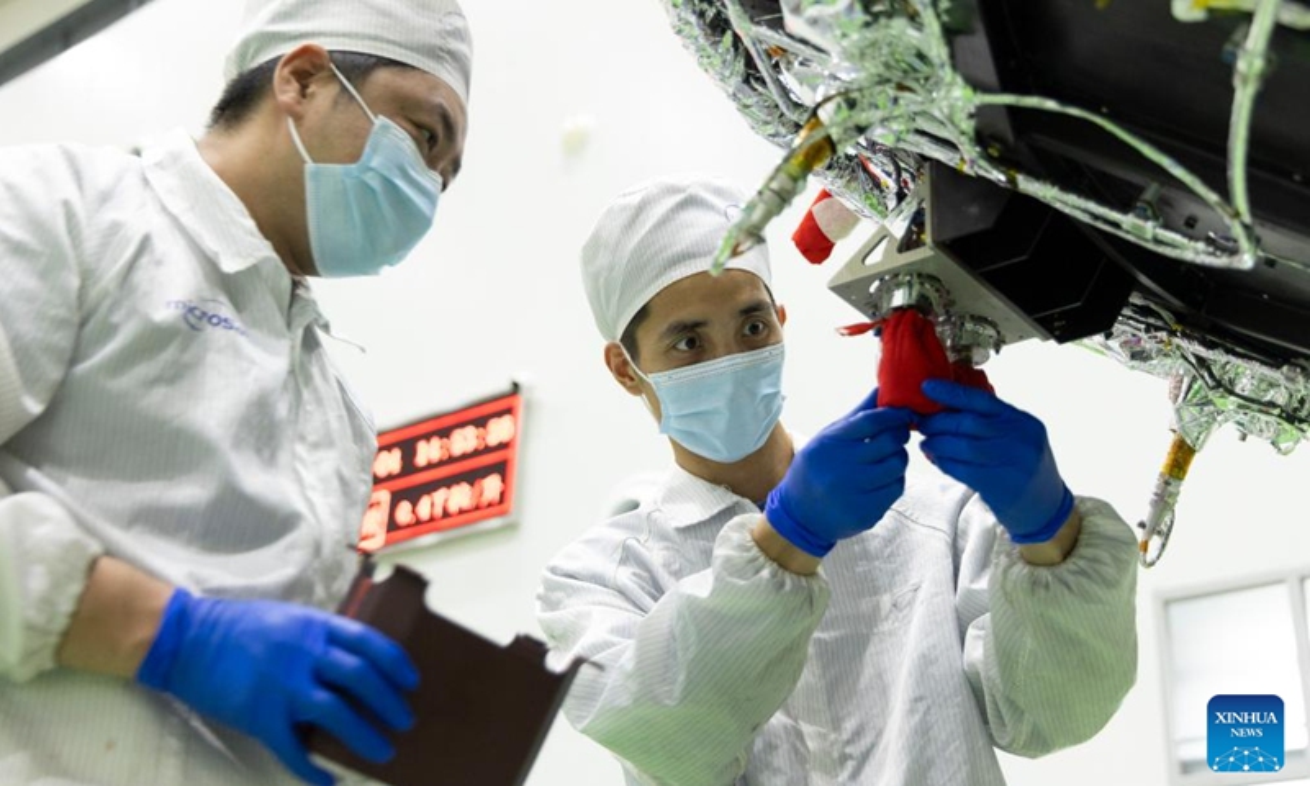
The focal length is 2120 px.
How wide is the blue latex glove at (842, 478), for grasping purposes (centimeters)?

9.5 cm.

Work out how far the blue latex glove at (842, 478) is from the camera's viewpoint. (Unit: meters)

1.936 m.

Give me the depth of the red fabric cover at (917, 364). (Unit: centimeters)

192.1 cm.

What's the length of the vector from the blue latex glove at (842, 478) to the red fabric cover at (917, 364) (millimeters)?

125 mm.

